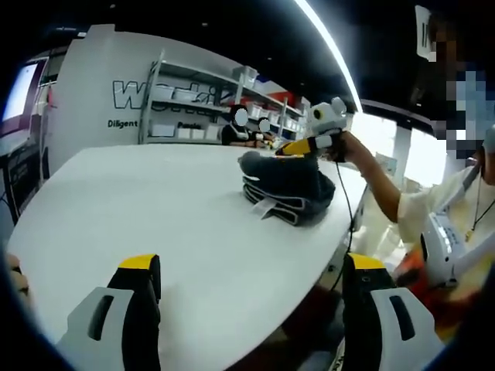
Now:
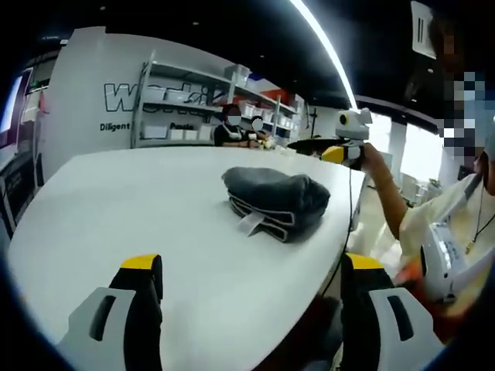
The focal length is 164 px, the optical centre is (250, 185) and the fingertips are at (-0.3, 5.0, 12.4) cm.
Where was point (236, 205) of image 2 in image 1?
[249, 191]
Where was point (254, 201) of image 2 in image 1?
[267, 186]
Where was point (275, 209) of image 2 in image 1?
[286, 194]
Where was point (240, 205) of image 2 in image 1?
[253, 192]
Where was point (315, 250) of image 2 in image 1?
[322, 235]
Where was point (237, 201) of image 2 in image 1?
[251, 188]
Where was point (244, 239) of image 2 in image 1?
[257, 222]
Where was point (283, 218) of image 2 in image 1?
[294, 203]
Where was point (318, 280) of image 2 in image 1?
[323, 261]
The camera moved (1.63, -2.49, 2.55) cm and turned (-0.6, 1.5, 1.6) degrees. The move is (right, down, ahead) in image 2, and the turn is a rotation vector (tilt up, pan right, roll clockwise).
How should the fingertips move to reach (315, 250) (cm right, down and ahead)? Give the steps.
Same point in image 1: (322, 235)
Lens distortion: too large to triangulate
Estimated depth: about 23.2 cm
Right of the camera: about 10.5 cm
Down from the camera: about 10.4 cm
From the fingertips = (right, down, depth) - fingertips = (10.5, 10.4, 23.2) - (-0.3, 5.0, 12.4) = (10.8, 5.4, 10.8) cm
Between the fingers? no
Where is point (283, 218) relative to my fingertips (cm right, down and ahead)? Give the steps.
Same point in image 1: (294, 203)
Lens distortion: small
With the camera's turn undone = (294, 203) rotated by (0.6, -1.5, -1.6) degrees = (290, 200)
Disparity in y = 200 - 218 = -18 px
Pixels from centre = 200 - 185 = 15 px
Depth = (focal length * move down - pixels from centre * move ahead) / disparity = (164 * (-2.49) - 15 * 2.55) / (-18) = (-408.36 - 38.25) / (-18) = -446.61 / (-18) = 24.8 cm
Right of the camera: about 5.2 cm
Down from the camera: about 5.1 cm
From the fingertips = (right, down, depth) - fingertips = (5.2, 5.1, 24.8) - (-0.3, 5.0, 12.4) = (5.5, 0.1, 12.4) cm
Between the fingers? no
